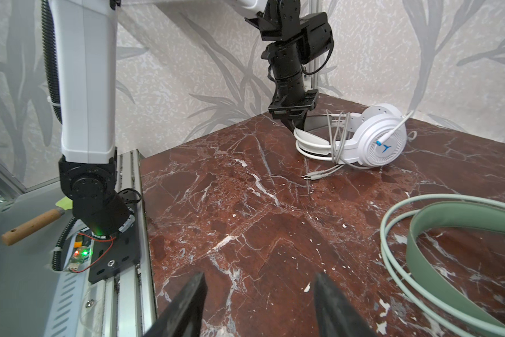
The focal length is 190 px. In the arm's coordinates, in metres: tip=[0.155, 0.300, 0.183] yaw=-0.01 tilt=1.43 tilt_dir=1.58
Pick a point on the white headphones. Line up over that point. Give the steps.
White headphones: at (376, 144)
Going straight down, the gripper lands: below the image
Offset right in the image ≈ 0.207 m
Offset up in the image ≈ 0.259 m
Image right, in the arm's axes = (cos(yaw), sin(yaw)) = (cos(-0.01), sin(-0.01)) = (1.000, -0.010)
Image up, in the arm's axes = (-sin(yaw), cos(yaw)) = (0.010, 1.000)
Move = offset right · image right + offset up · image up = 0.207 · (1.000, -0.010) + 0.259 · (0.010, 1.000) = (0.210, 0.257) m
Goal = tip + move = (0.155, 0.300) + (0.210, 0.257) = (0.365, 0.557) m
Length of the move = √(0.210² + 0.257²) = 0.332 m
Lined up already (within 0.02 m)? 0.332 ≥ 0.02, so no
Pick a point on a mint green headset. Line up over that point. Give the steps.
Mint green headset: at (482, 214)
Going straight down, the gripper lands: below the image
Offset right in the image ≈ 0.279 m
Offset up in the image ≈ 0.124 m
Image right, in the arm's axes = (cos(yaw), sin(yaw)) = (cos(-0.01), sin(-0.01)) = (1.000, -0.010)
Image up, in the arm's axes = (-sin(yaw), cos(yaw)) = (0.010, 1.000)
Move = offset right · image right + offset up · image up = 0.279 · (1.000, -0.010) + 0.124 · (0.010, 1.000) = (0.280, 0.121) m
Goal = tip + move = (0.155, 0.300) + (0.280, 0.121) = (0.435, 0.421) m
Length of the move = √(0.280² + 0.121²) = 0.305 m
Lined up already (within 0.02 m)? 0.305 ≥ 0.02, so no
